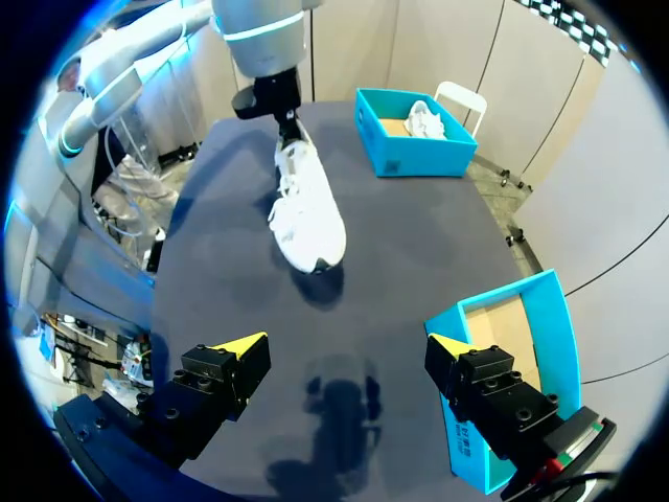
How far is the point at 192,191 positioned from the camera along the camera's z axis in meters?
0.555

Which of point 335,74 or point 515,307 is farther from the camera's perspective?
point 335,74

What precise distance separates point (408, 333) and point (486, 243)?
338 mm

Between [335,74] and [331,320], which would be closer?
[331,320]

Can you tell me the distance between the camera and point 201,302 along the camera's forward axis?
0.406 meters

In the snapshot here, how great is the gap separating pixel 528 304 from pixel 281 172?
0.627 meters

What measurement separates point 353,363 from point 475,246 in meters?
0.414

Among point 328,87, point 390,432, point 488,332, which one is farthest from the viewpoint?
point 328,87

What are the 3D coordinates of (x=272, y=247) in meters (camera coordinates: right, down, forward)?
(-0.173, -0.023, 0.478)

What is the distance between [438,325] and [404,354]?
0.295ft

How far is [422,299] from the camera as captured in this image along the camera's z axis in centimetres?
43.9

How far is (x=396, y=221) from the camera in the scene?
20.75 inches

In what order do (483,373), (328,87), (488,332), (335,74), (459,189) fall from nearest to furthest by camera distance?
(483,373) < (488,332) < (459,189) < (335,74) < (328,87)

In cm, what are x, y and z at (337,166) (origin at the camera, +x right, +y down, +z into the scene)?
(-3.4, -26.6, 60.8)

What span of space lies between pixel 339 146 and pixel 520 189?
7.521ft

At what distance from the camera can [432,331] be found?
381 millimetres

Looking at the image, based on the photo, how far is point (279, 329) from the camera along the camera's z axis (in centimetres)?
39.7

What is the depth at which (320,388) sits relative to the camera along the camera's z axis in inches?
13.80

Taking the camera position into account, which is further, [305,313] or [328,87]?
[328,87]

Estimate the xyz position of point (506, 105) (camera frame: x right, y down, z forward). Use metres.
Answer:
(1.437, -1.387, 1.241)

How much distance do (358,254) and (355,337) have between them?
17.7 cm

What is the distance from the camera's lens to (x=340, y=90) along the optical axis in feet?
4.893

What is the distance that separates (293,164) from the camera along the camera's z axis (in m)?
0.315
